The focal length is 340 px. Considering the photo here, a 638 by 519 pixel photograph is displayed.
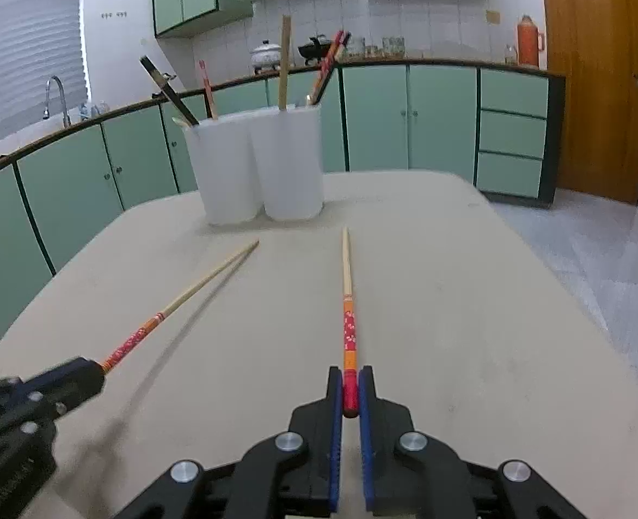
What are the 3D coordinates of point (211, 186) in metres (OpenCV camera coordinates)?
(-0.122, -0.084, 0.361)

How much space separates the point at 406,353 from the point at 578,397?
0.103m

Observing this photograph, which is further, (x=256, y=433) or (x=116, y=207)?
(x=116, y=207)

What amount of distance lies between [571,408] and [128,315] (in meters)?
0.317

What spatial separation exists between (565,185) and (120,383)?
2.561 m

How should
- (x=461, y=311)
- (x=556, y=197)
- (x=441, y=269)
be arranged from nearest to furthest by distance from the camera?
(x=461, y=311), (x=441, y=269), (x=556, y=197)

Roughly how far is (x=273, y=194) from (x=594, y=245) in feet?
5.166

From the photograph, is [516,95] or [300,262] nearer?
[300,262]

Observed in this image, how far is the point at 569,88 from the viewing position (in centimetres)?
151.6

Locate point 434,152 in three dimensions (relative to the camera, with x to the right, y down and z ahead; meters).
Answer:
(0.605, -0.587, 1.668)

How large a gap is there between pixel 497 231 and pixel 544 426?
0.710ft

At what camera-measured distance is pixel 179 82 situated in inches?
90.11

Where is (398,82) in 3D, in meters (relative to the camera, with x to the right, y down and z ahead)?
(0.391, -0.937, 1.544)

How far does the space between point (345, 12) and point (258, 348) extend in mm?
2429

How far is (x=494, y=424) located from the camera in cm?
12.8

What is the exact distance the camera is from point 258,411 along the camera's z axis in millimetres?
156

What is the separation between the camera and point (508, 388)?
144mm

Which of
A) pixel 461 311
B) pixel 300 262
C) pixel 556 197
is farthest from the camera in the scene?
pixel 556 197

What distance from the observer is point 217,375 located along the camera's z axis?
0.592 ft

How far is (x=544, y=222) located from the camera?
1422 millimetres

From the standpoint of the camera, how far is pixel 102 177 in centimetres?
134.3

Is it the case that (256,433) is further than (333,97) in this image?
No

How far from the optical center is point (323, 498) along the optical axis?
6.0 cm
